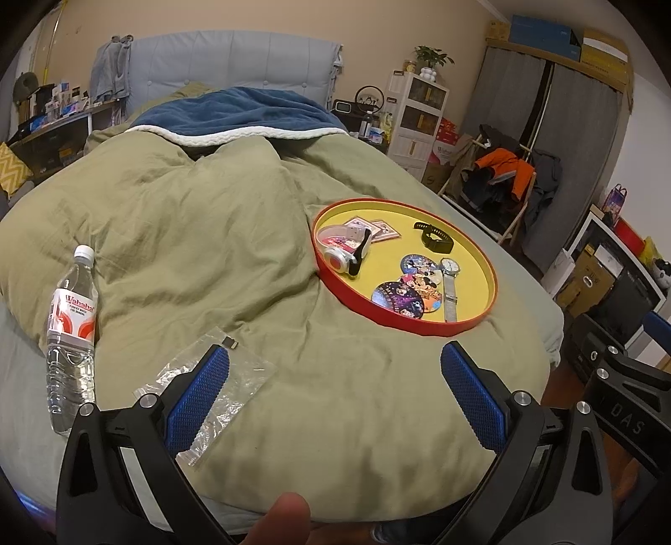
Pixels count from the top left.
The point at [332, 65] — depth, in inches? Round it. Reply in plain English.
=> Looks like 58 inches.
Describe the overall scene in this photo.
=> The photo shows a bedroom with a large bed covered in green bedding, and a few everyday items are laid out on top of it. Behind the bed are a cluttered desk, a white cabinet with a plant on it, and grey curtains. Parts of a gripper with blue textured pads reach in from the bottom of the view.
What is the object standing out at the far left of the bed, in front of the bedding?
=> It is a clear plastic bottle with a red and white label.
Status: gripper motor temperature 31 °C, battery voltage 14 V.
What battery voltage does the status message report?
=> The reported battery voltage is 14 V.
which of the point at [412, 104] and the point at [469, 255] does the camera see from farther away
Reply in plain English.
=> The point at [412, 104].
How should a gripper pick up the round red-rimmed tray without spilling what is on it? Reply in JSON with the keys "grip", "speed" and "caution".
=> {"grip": "hold the raised rim firmly", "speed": "slow", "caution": "keep it level so the loose items do not slide off"}
What is the distance between the camera and the point at [456, 159], in inches? Round it. Reply in plain English.
=> About 81 inches from the camera.
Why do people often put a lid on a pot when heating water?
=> A lid keeps heat and steam in, so the water boils sooner and uses less energy.
The point at [415, 434] is it farther from camera than the point at [421, 147]? Return a boolean.
=> False
